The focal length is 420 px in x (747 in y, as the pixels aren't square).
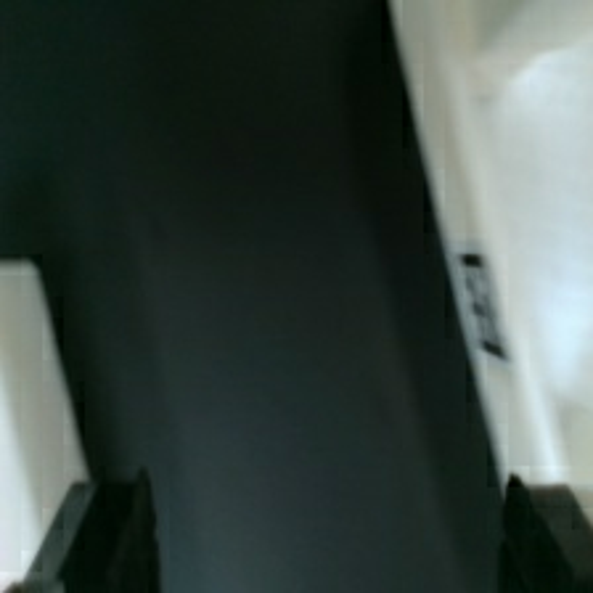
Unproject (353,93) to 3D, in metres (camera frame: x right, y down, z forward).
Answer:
(0.019, -0.040, 0.148)

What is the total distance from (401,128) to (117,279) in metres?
0.105

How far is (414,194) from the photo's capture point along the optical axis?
0.150m

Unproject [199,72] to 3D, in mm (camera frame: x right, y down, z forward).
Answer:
(-35, -43, 147)

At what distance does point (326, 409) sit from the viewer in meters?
0.151

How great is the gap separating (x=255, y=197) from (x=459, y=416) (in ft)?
0.282

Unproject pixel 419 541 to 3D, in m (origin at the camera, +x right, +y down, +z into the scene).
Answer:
(0.043, 0.051, 0.153)

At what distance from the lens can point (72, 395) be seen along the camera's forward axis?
14.8 centimetres

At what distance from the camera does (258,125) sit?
0.148 metres

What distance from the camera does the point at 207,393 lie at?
15.0 cm

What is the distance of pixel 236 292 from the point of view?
0.149 meters

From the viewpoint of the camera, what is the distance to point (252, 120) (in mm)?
148

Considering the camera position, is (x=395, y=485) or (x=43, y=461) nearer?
(x=43, y=461)

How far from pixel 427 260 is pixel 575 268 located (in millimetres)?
52

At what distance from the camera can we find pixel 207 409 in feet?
0.494

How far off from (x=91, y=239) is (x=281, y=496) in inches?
3.34

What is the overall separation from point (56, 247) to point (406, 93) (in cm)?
12.7

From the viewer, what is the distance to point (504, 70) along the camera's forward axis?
0.480ft

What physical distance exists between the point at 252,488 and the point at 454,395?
0.075m
